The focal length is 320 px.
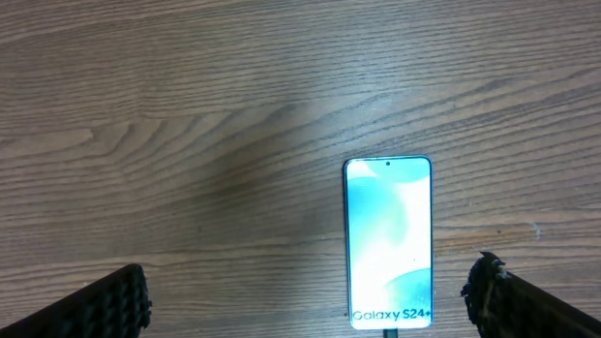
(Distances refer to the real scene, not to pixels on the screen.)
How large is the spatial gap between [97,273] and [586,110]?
468 mm

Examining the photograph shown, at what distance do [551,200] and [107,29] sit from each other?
0.42 meters

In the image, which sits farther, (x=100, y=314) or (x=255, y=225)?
(x=255, y=225)

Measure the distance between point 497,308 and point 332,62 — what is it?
0.23 m

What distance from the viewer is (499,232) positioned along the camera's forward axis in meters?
0.28

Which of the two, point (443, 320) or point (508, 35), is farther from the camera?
point (443, 320)

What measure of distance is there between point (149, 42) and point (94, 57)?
0.05 m

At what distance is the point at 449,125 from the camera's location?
10.80 inches

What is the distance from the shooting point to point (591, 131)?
0.890 ft

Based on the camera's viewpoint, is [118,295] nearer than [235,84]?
Yes

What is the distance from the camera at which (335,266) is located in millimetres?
290

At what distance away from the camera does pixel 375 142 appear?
0.911 ft

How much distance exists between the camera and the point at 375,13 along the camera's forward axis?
266 millimetres

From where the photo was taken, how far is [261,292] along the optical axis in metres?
0.29

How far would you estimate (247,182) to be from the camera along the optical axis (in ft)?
0.94

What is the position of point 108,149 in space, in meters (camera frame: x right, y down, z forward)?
(-0.175, -0.018, 0.286)

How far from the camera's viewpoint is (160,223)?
0.29m

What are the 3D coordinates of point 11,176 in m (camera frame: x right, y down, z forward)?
(-0.271, 0.007, 0.291)

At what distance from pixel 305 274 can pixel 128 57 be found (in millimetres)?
252

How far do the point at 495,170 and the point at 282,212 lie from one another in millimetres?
193

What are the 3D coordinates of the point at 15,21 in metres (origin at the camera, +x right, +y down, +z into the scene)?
(-0.251, -0.130, 0.277)
